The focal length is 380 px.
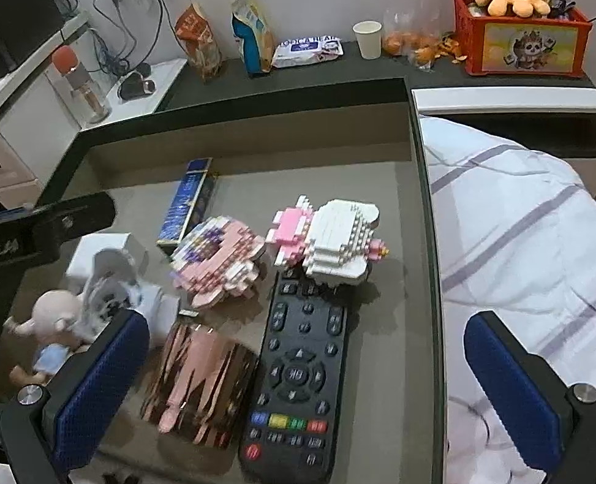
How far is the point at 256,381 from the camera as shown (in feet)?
0.572

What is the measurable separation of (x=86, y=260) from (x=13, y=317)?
0.249 feet

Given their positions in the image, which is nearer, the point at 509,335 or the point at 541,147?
the point at 509,335

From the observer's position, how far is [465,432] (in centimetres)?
15.1

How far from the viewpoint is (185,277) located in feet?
0.674

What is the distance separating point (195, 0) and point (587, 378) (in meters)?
1.177

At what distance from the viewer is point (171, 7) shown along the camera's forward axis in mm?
933

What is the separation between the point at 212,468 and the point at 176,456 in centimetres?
2.2

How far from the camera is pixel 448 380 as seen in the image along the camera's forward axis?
0.169 m

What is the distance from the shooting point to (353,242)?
0.574ft

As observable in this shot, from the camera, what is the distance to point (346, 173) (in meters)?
0.257

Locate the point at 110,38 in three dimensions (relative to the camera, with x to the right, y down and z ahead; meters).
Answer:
(-0.635, -0.664, 1.018)

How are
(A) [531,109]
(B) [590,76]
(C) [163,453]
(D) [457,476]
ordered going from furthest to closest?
(B) [590,76] → (A) [531,109] → (C) [163,453] → (D) [457,476]

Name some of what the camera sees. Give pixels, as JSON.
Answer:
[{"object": "tray", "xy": [425, 252]}]

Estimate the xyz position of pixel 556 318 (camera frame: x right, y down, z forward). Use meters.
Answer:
(0.136, 0.044, 0.165)

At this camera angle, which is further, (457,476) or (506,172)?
(506,172)

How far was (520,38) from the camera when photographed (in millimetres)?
659

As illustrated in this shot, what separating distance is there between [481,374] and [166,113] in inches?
10.35
